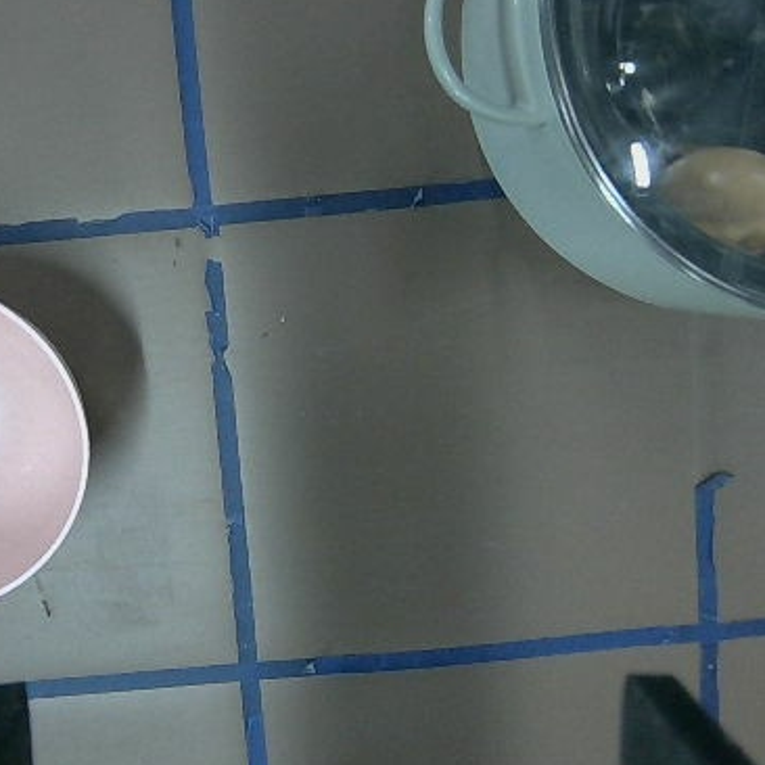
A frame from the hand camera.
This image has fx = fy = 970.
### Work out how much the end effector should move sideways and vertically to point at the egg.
18.6 centimetres to the right and 9.7 centimetres up

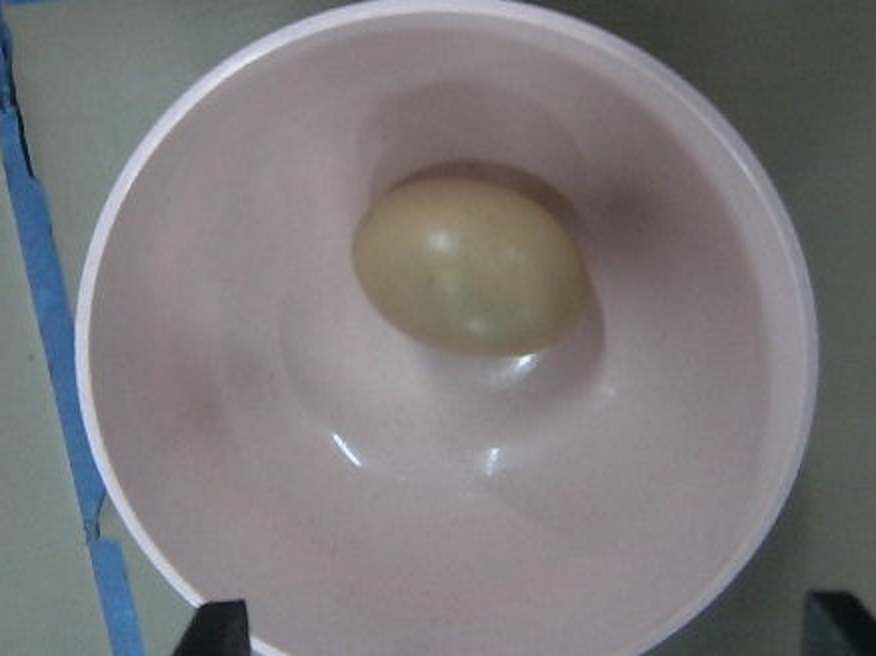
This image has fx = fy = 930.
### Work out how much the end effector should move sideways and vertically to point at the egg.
0.8 centimetres to the left and 5.9 centimetres up

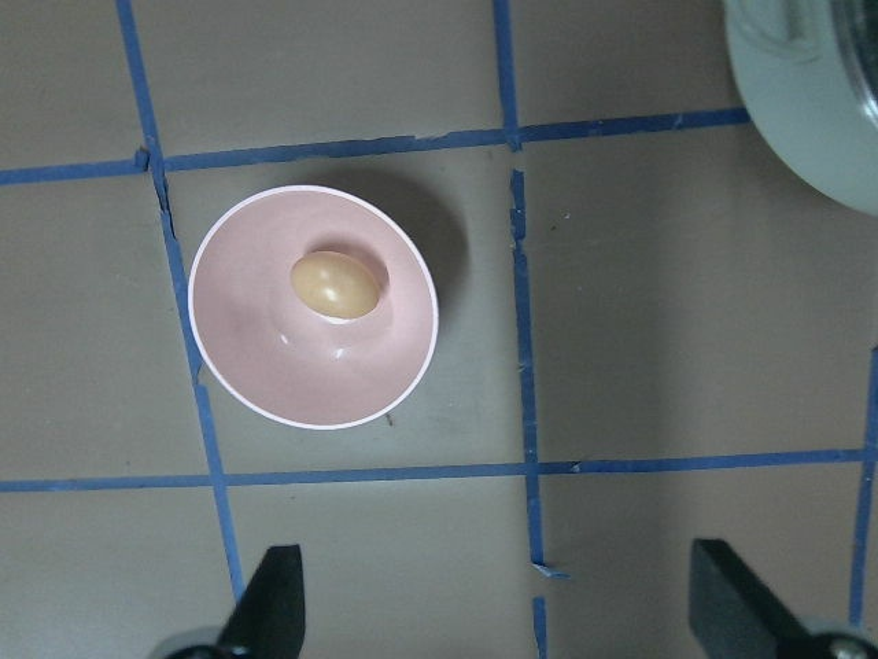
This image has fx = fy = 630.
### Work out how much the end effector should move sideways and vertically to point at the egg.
7.9 centimetres to the left and 6.0 centimetres up

